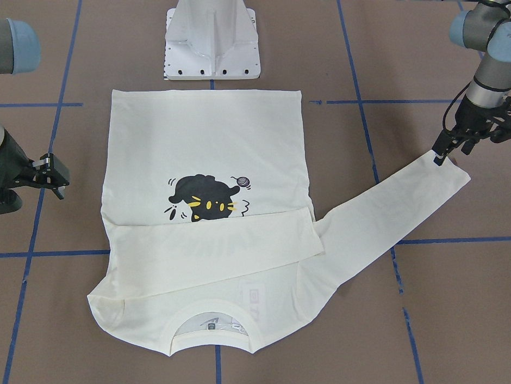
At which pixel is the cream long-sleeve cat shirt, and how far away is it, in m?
(213, 231), 0.841 m
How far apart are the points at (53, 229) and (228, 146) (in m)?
0.449
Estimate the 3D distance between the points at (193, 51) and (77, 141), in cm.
40.2
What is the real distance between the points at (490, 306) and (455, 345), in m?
0.124
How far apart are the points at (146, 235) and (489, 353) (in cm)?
75.6
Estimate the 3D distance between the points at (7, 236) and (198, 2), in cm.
69.0
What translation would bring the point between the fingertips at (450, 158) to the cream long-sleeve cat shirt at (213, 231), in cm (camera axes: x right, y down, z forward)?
-58.3, 17.3, -9.2
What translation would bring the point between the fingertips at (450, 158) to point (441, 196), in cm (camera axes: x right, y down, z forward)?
-3.3, 9.6, -1.9
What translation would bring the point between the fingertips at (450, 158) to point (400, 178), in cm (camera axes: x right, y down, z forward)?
-12.8, 5.2, -0.8
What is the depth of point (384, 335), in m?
0.769
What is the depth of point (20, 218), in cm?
84.4
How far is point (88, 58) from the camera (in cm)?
104.2
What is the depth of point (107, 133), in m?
0.942
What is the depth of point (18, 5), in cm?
111.8
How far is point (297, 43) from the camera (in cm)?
111.5
